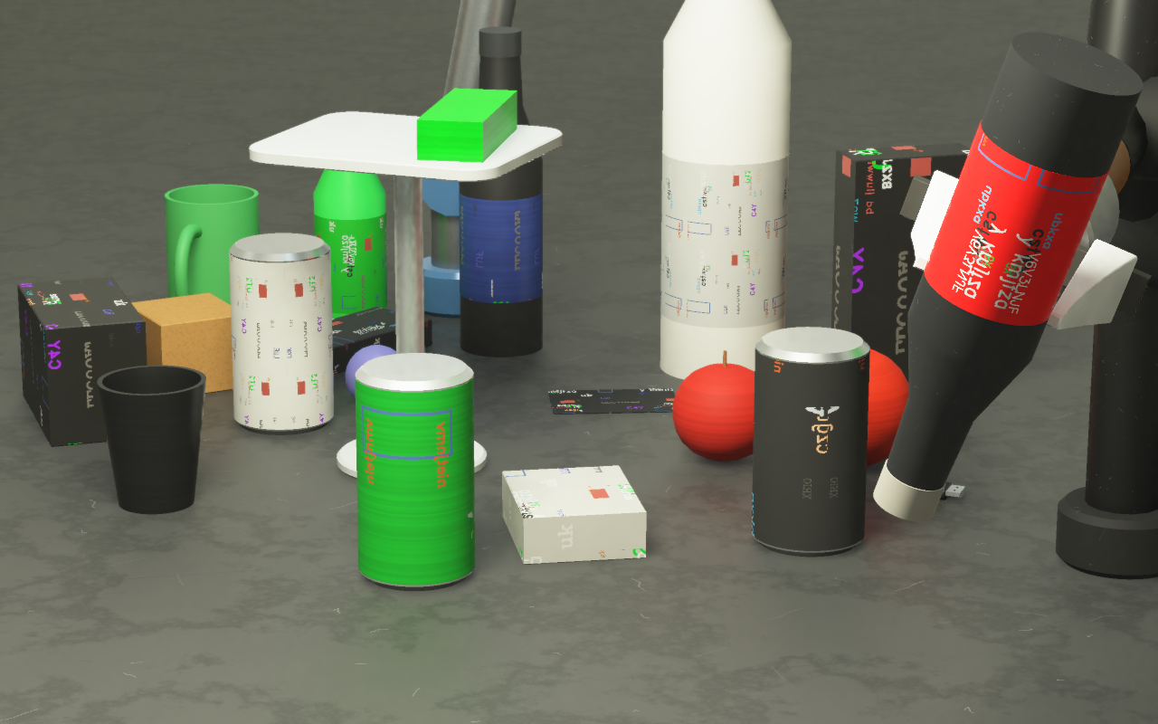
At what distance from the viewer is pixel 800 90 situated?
122.29 inches

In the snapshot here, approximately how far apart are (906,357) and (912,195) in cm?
58.5

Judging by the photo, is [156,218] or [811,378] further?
[156,218]

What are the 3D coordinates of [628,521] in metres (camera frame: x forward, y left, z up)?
(1.687, -0.028, -0.092)

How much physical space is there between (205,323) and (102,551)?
1.074 feet

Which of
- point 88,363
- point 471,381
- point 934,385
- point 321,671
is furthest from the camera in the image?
point 88,363

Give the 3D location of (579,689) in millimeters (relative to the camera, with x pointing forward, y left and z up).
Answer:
(1505, 0, -167)

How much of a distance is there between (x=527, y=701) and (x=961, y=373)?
0.311 m

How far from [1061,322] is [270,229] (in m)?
1.261

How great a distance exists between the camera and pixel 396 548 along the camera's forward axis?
1633mm

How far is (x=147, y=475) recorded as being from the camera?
175.9cm

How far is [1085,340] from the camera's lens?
2.153m

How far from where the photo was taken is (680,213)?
2022 mm

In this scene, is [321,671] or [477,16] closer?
[321,671]

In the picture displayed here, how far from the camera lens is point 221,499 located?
179.7cm

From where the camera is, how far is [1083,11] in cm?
361.7

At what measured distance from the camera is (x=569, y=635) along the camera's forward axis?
1.578 metres
